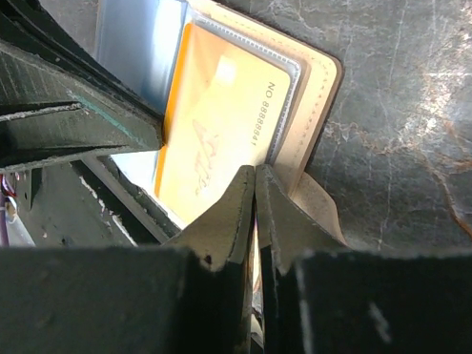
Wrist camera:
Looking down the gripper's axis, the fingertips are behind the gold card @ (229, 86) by 2.9 centimeters.
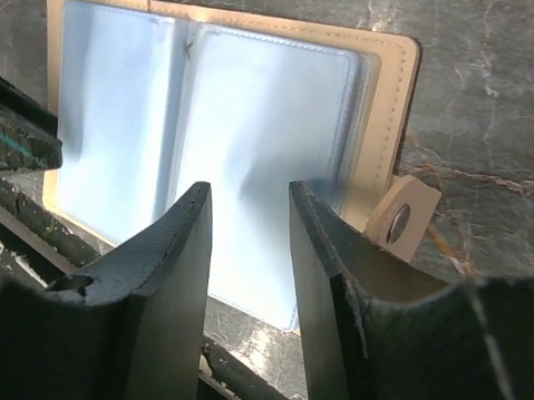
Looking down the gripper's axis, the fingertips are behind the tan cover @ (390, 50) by 2.8 centimeters.
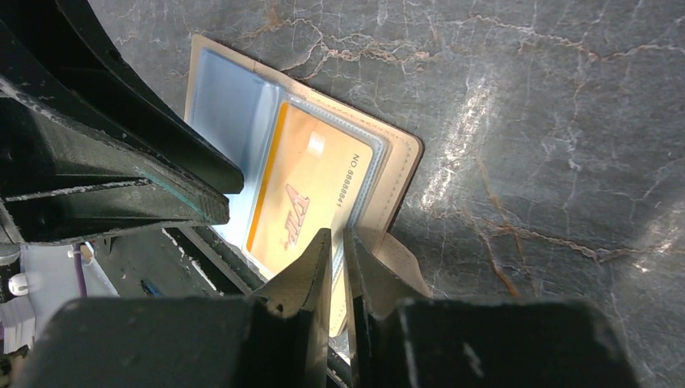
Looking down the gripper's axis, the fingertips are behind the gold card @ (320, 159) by 3.0 centimeters.
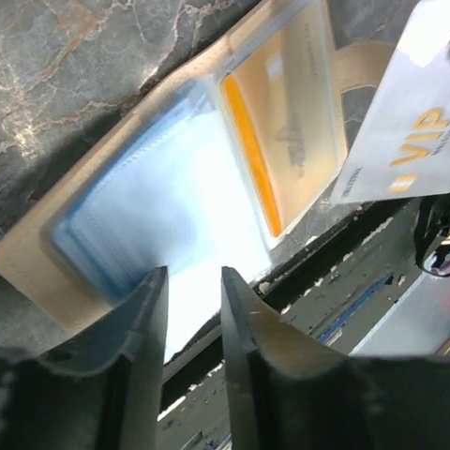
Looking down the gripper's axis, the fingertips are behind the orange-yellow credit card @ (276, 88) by 5.9 centimeters.
